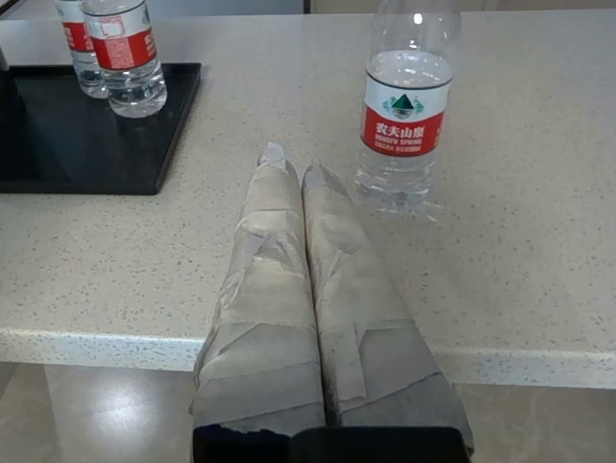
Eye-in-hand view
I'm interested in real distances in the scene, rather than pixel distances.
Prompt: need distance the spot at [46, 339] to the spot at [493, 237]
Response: 34.6 cm

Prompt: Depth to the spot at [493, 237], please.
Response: 41.6 cm

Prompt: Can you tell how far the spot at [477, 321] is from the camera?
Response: 35.8 cm

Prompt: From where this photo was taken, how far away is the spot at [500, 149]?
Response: 50.2 cm

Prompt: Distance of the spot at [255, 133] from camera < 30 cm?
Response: no

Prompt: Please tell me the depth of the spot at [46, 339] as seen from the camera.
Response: 33.5 cm

